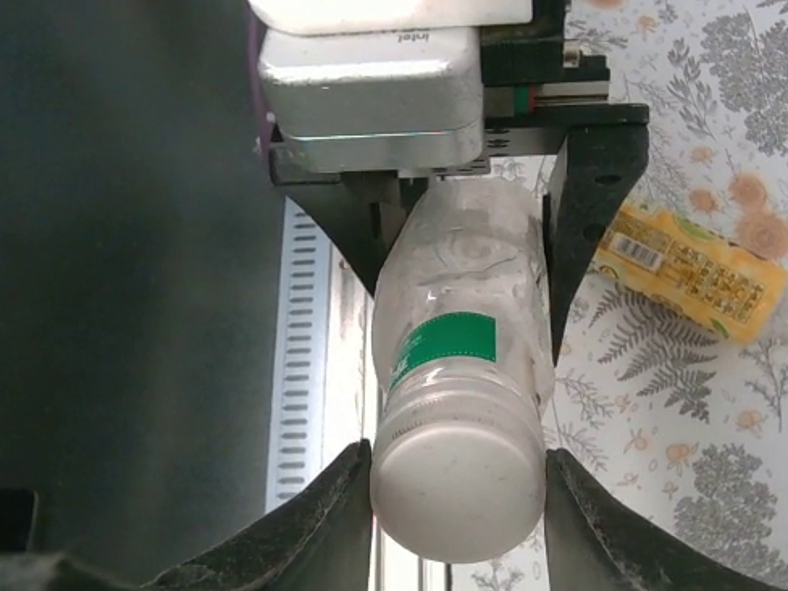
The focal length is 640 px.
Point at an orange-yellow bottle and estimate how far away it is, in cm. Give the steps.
Position in the image: (658, 252)
Opposite edges: (693, 320), (732, 243)
Apparent span = √((732 - 693)² + (320 - 243)²) = 86 px
True span ≈ 5.8 cm
Distance = focal length × true span / apparent span = 640 × 5.8 / 86 = 43.2 cm
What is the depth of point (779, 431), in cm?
45.8
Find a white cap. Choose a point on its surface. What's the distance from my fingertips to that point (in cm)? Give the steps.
Where the fingertips would meet: at (462, 460), depth ≈ 14.9 cm
White cap: at (457, 478), depth ≈ 13.5 cm
Ahead = object depth - fingertip depth = 13.5 - 14.9 = -1.4 cm
Right of the fingertips ≈ -0.1 cm
Down from the fingertips ≈ 0.2 cm
Total distance = √(ahead² + right² + down²) = √((-1.4)² + (-0.1)² + 0.2²) = 1.4 cm
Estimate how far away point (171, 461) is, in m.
0.47
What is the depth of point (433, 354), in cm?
15.6
